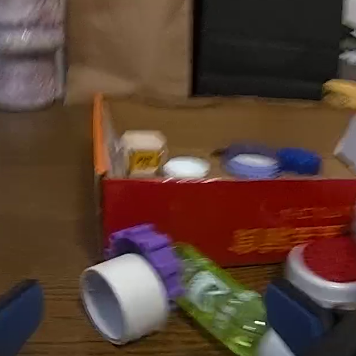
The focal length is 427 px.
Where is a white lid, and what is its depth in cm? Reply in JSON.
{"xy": [185, 167], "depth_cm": 41.7}
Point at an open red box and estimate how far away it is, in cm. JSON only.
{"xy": [214, 222], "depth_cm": 27.2}
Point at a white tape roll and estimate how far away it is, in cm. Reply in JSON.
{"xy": [126, 302], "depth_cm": 20.5}
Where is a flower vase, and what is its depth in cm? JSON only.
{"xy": [23, 45], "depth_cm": 60.6}
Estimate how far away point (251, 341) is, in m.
0.202
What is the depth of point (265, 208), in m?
0.273
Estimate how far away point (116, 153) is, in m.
0.406
